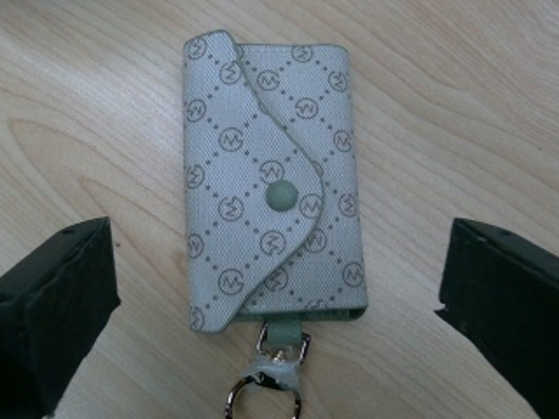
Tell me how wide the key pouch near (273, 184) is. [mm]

61 mm.

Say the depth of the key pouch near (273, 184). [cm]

12.7 cm.

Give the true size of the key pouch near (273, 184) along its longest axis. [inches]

3.9 in.

